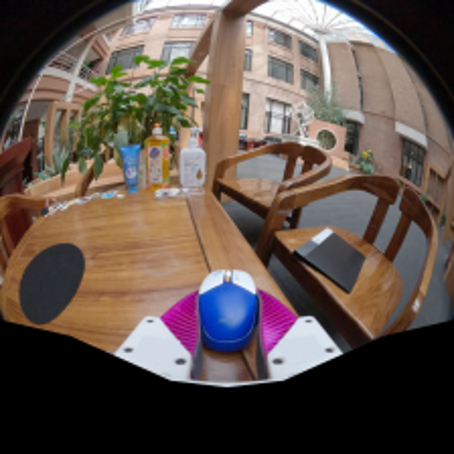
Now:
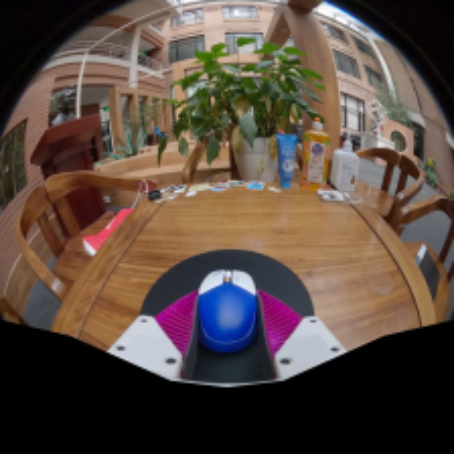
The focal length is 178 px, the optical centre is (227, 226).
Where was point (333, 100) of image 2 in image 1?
[234, 104]
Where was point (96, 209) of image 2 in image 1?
[26, 230]
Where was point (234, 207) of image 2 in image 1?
[81, 214]
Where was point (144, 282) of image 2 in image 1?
[24, 266]
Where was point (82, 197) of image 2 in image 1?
[15, 219]
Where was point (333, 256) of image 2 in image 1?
[122, 243]
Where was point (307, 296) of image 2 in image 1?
[81, 272]
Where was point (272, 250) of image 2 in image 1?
[82, 242]
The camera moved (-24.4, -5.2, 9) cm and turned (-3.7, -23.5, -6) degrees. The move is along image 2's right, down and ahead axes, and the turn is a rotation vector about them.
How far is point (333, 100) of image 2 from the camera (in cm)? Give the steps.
Match in image 1: (234, 104)
Lens distortion: too large to triangulate
Depth by eye ≈ 104.6 cm
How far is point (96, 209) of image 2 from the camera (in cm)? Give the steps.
Match in image 1: (26, 230)
Lens distortion: too large to triangulate
Depth by eye ≈ 133.7 cm
